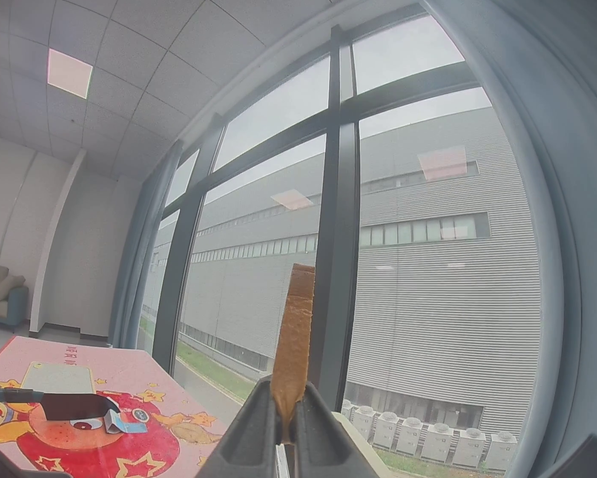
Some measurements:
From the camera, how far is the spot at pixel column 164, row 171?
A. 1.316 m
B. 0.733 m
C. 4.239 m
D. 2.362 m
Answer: D
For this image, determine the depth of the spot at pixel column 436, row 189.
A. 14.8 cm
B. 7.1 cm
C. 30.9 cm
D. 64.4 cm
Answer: D
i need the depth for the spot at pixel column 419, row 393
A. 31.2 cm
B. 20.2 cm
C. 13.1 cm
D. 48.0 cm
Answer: D
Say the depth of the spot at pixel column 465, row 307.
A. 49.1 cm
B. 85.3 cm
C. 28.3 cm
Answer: A
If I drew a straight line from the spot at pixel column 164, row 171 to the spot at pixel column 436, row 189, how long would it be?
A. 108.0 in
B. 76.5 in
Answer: A
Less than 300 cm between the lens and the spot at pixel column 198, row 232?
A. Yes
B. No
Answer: A
